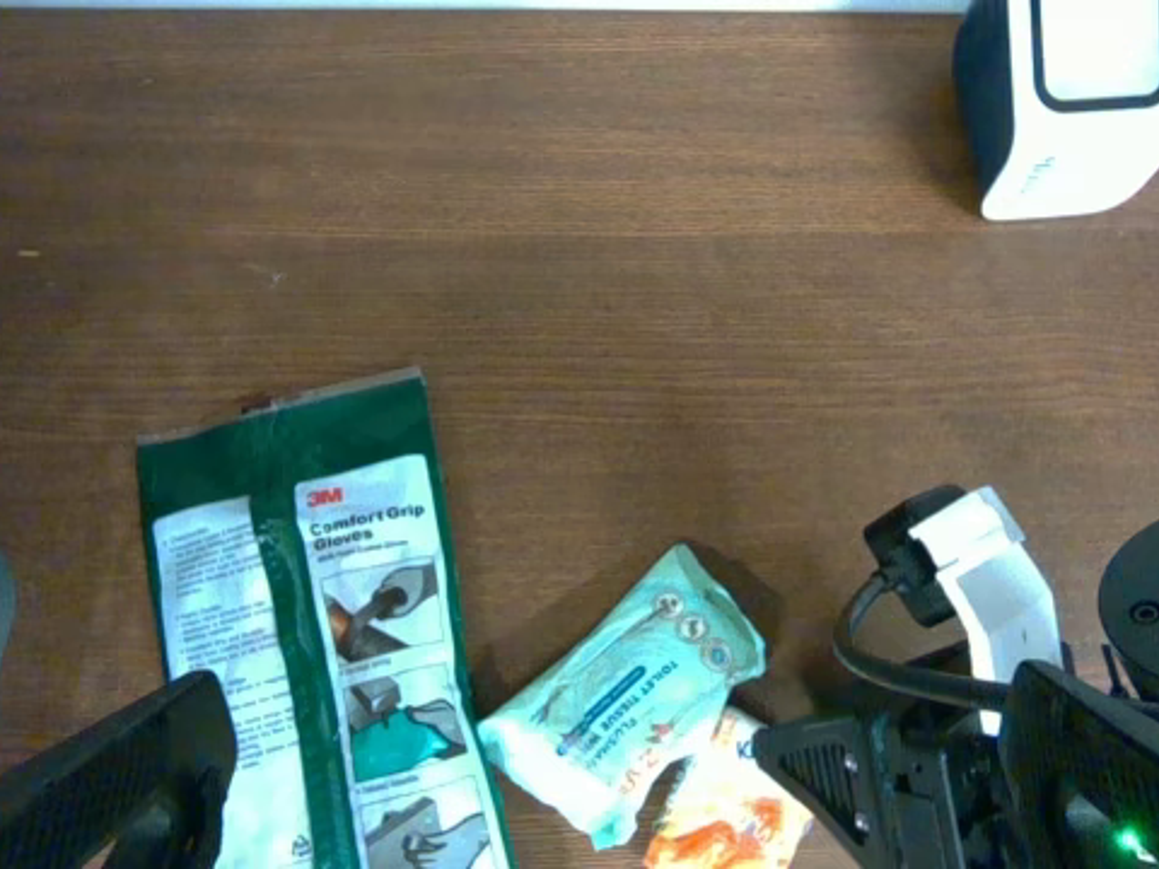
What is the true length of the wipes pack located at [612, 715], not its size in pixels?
~0.114 m

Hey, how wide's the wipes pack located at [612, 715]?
~0.061 m

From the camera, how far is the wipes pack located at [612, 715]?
~0.318 m

